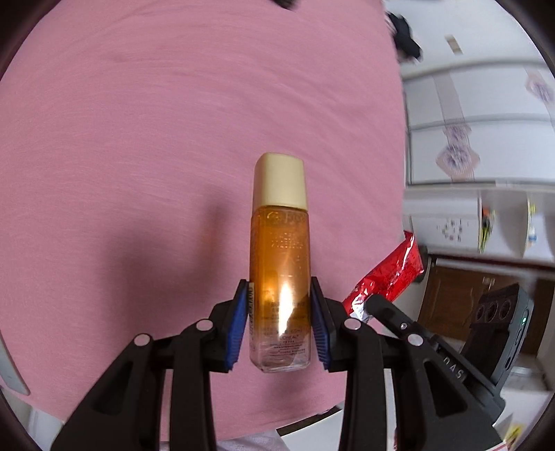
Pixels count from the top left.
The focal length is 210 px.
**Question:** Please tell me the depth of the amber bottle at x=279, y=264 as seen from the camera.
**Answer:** 10.3 centimeters.

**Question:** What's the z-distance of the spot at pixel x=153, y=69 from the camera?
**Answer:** 17.5 centimeters.

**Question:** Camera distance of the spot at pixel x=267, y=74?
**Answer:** 26.5 centimeters.

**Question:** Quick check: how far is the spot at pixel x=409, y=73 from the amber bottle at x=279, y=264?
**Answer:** 235.0 centimeters.

